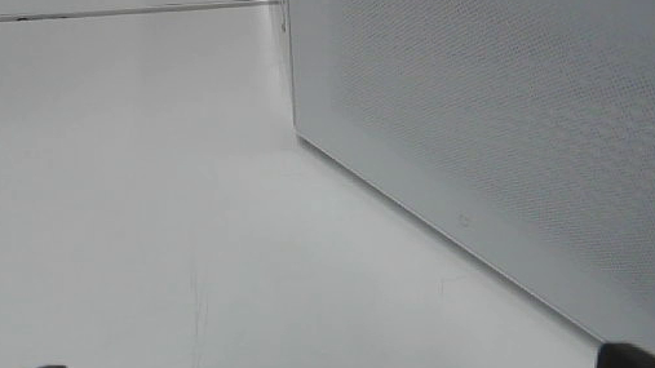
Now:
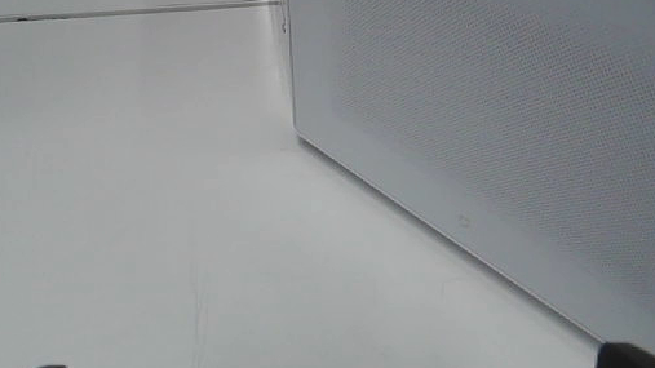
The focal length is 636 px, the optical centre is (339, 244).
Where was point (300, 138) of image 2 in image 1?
[300, 138]
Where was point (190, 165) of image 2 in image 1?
[191, 165]
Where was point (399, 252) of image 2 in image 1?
[400, 252]
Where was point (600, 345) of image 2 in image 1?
[600, 345]
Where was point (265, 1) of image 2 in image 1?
[265, 1]
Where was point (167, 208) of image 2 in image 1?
[167, 208]
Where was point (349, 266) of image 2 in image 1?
[350, 266]
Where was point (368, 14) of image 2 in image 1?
[369, 15]
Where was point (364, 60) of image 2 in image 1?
[365, 60]
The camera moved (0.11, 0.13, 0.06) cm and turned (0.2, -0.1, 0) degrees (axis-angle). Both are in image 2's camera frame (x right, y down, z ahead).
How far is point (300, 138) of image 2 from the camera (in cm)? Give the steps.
Same point in image 1: (300, 138)
Lens distortion: small
With the camera's turn undone = (300, 138) rotated by (-0.2, 0.1, 0) degrees = (301, 140)
Disparity in y = 140 - 138 = 2 px, too small to triangulate
Depth ~ 55.2 cm
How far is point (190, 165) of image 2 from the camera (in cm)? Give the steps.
Same point in image 1: (191, 165)
Lens distortion: small
With the camera's turn undone = (191, 165) rotated by (-0.2, 0.1, 0) degrees = (192, 167)
Disparity in x = 192 - 190 = 2 px, too small to triangulate
Depth ~ 53.0 cm
